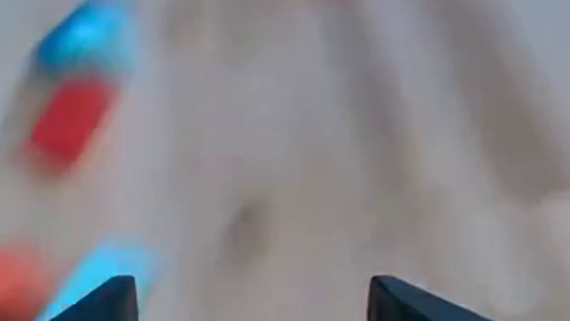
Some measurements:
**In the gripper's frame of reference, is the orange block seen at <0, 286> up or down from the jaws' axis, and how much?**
down: 65mm

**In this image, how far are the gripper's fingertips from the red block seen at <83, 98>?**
~248mm

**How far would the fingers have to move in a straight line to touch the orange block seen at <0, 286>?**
~172mm

